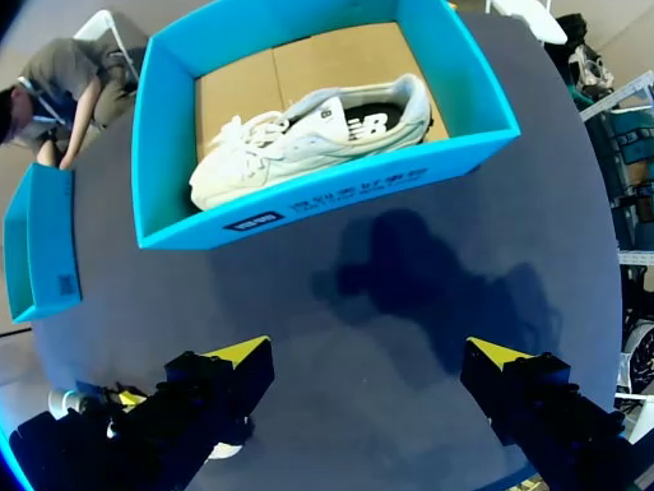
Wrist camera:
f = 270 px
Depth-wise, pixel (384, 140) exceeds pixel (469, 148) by 4 centimetres.
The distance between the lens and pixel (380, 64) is 33 centimetres.
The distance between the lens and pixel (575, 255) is 29 centimetres.
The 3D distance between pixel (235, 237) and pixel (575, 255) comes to 51 centimetres.
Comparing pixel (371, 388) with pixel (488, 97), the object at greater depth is pixel (371, 388).
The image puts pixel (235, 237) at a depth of 33 centimetres.
